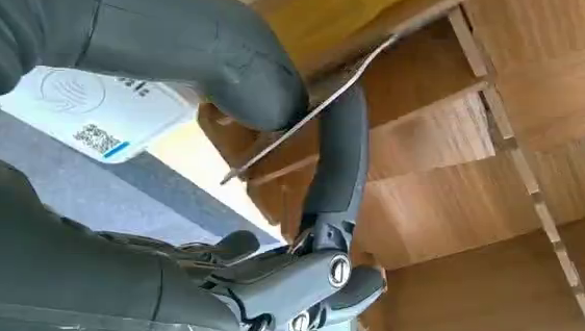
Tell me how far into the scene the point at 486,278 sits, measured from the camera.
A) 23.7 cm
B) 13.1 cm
A
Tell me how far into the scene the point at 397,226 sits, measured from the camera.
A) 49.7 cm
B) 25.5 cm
B
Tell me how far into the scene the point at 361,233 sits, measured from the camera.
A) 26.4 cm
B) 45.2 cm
A
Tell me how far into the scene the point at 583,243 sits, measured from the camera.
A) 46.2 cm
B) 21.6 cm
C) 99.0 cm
B
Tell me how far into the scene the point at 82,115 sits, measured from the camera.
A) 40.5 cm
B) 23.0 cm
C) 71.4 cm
B
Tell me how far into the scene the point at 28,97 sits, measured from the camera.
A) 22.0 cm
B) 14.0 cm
A
